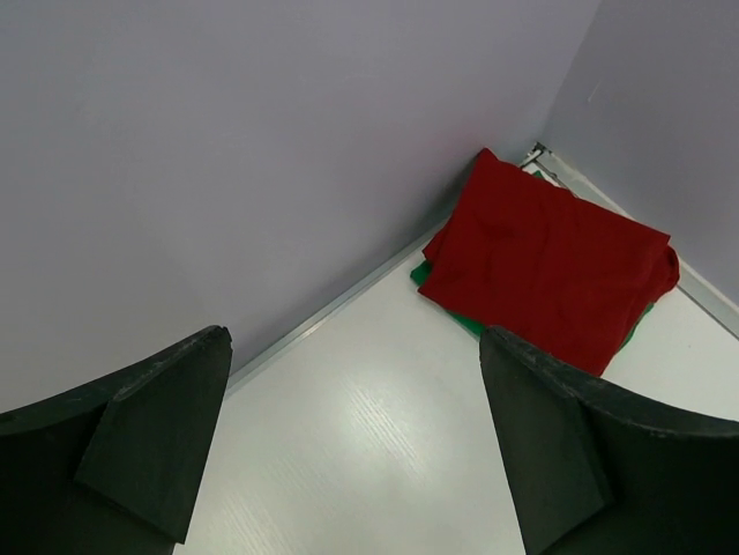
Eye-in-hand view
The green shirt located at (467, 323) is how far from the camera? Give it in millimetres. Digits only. 523
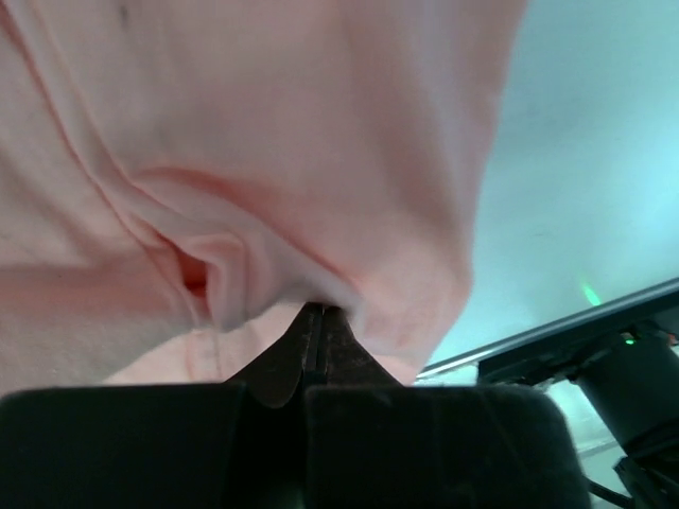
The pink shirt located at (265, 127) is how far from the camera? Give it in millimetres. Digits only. 99
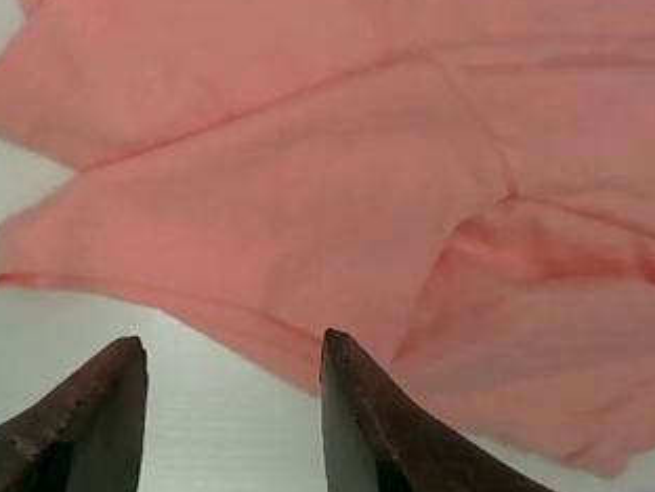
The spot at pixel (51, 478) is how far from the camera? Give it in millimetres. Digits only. 83
